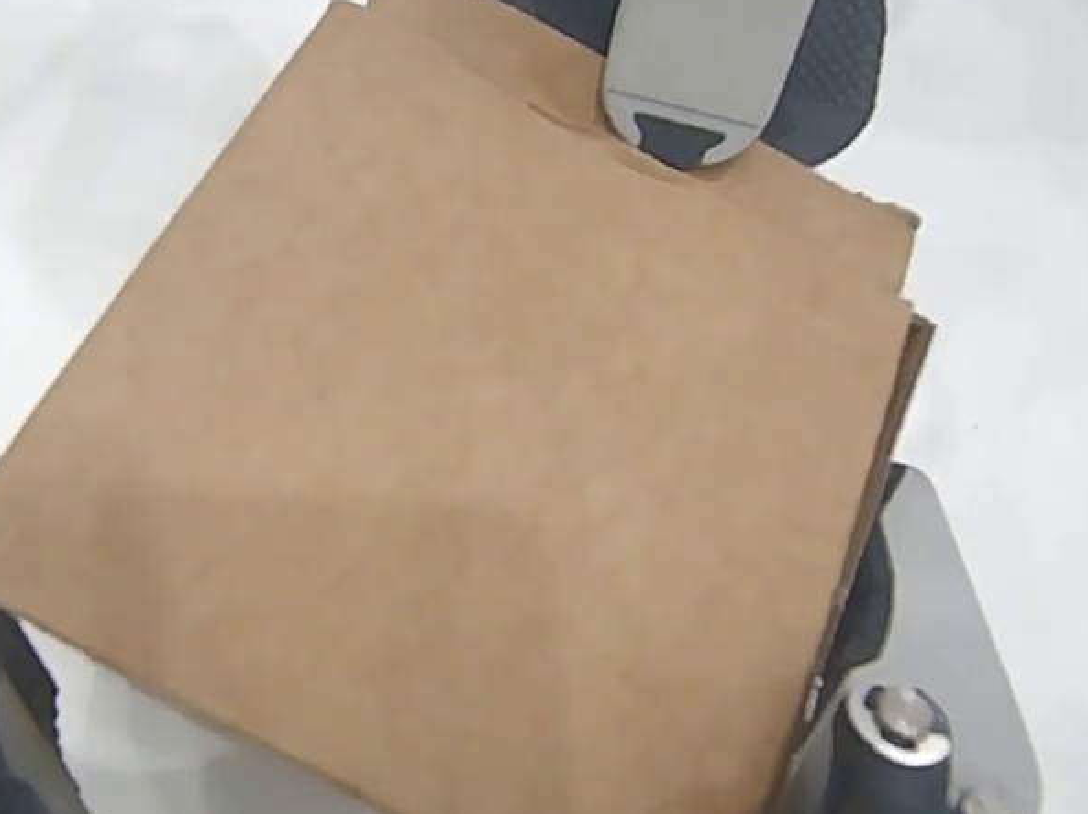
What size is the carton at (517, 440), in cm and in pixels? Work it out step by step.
True size ≈ 8.5 cm
Edges: (149, 251), (838, 606)
Size in pixels = √((838 − 149)² + (606 − 251)²) = 775 px
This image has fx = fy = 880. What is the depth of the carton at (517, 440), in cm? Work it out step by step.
Distance = focal length × true size / size in pixels = 880 × 8.5 / 775 = 9.7 cm
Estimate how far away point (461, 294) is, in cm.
10.0
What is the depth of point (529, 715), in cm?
8.4
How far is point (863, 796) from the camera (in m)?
0.07
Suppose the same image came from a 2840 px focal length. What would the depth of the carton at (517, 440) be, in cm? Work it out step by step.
Distance = focal length × true size / size in pixels = 2840 × 8.5 / 775 = 31.1 cm
